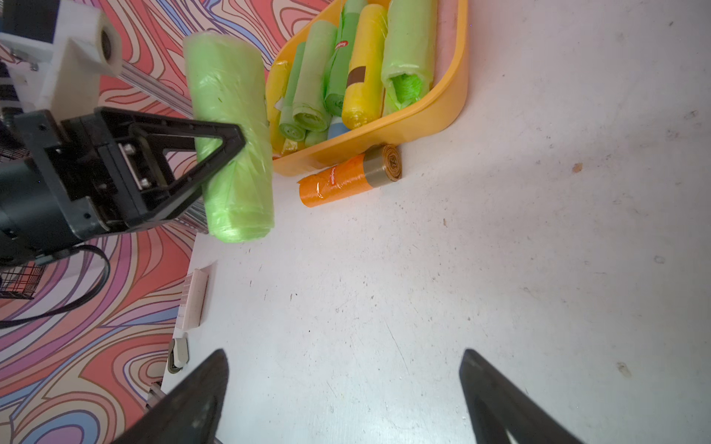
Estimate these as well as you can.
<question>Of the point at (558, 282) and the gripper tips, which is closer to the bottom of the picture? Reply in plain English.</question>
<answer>The gripper tips are closer to the bottom edge than the point at (558, 282).</answer>
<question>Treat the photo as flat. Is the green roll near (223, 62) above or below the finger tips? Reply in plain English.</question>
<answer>In the photo, the green roll near (223, 62) is above the finger tips.</answer>
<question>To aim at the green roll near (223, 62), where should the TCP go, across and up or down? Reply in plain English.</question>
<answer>9.3 cm to the left and 10.5 cm up.</answer>
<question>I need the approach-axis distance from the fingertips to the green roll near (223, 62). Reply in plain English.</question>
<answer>Approx. 15.7 cm.</answer>
